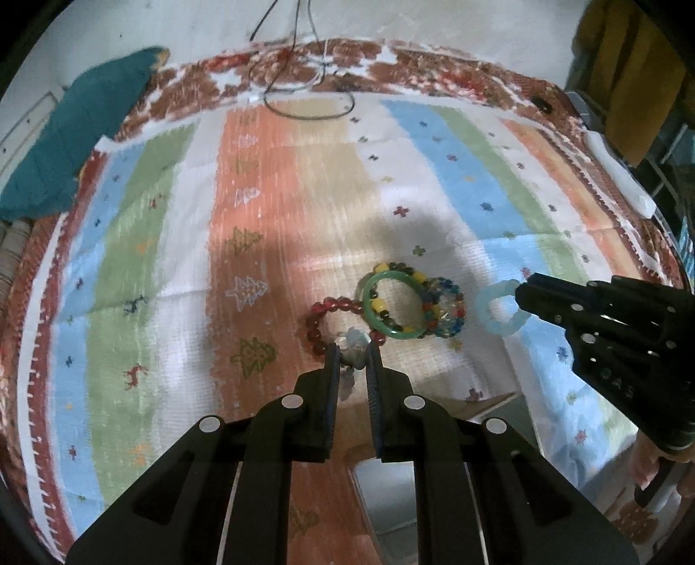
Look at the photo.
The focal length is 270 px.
Q: Between the striped cloth @ [456, 144] and the point at [525, 103], how much farther out is the latter? Tell me briefly.
A: by 0.192 meters
Q: How far is the point at [482, 388] from where the picture was taken? Tell me briefly.
A: Looks like 0.229 meters.
Q: does the point at [324, 260] sit further than 0.4 meters away from the lens
Answer yes or no.
A: No
Q: In this image, which is closer: the point at [194, 284] or the point at [496, 103]? Tell me briefly.
A: the point at [194, 284]
Q: Checking: how far is the point at [321, 380] from my camera right now? Answer in a sentence.
A: It's about 0.092 meters away.
Q: Can you tell how far the point at [542, 178] is from the camera? Tell me briefly.
A: About 0.428 meters.
Q: what is distance between the point at [496, 103] and the point at [194, 284]
Tell me briefly.
A: roughly 0.891 meters
Q: Between the striped cloth @ [456, 144] and the point at [542, 178], how far is it? Tell me briefly.
A: Around 0.211 meters.
